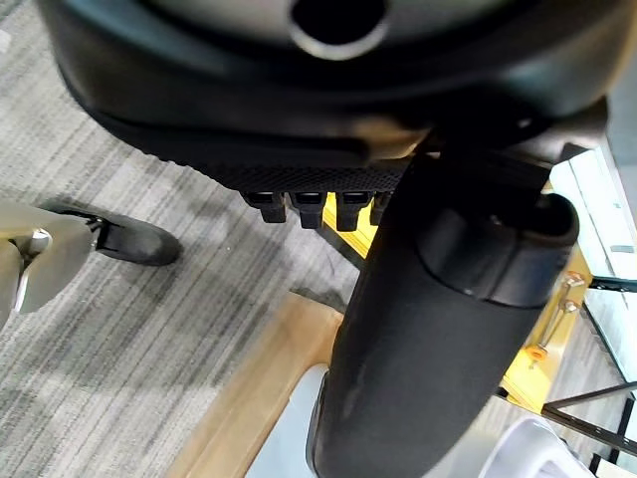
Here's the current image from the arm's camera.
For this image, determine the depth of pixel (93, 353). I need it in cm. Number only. 48.0
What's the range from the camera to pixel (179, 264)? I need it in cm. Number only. 52.3
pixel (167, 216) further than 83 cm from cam no
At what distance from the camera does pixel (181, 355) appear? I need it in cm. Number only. 53.2
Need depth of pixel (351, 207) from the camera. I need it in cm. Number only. 12.8
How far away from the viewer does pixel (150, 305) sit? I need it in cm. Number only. 50.8
